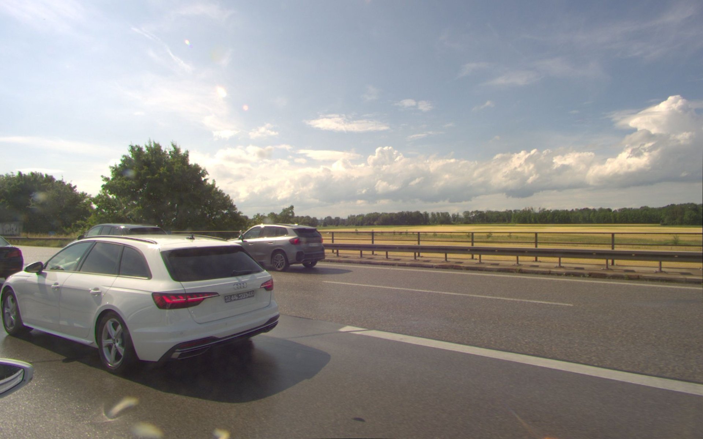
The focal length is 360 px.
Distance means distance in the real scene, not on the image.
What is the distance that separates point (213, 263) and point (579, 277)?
10701mm

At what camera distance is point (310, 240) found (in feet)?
39.7

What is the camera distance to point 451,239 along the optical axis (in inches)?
598

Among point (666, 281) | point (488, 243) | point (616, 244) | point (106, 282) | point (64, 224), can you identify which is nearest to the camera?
point (106, 282)

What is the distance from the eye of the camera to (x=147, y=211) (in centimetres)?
3250

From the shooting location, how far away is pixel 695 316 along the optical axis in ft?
20.1

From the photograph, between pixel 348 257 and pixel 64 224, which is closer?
pixel 348 257

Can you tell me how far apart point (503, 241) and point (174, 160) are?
28.8 m

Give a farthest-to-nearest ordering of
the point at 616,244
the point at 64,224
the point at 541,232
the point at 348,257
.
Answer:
1. the point at 64,224
2. the point at 348,257
3. the point at 541,232
4. the point at 616,244

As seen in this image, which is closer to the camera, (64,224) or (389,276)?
(389,276)

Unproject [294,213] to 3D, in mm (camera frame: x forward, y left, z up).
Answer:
(34659, 5498, 1219)

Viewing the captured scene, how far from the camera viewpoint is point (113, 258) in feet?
15.0

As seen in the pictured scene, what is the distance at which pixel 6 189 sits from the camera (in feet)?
144

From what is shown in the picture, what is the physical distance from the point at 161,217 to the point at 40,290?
30.7 m

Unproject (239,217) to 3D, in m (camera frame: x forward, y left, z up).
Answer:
(37.09, 11.63, 0.83)

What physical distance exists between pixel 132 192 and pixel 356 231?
2412 centimetres

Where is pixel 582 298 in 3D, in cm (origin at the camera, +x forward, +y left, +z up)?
(766, -491, -148)

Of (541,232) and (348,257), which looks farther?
(348,257)

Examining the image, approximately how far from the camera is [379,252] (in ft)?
56.3

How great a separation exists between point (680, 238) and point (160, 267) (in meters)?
14.5

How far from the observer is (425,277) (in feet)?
35.5

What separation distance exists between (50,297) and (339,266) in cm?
1001

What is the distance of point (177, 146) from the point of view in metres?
33.0
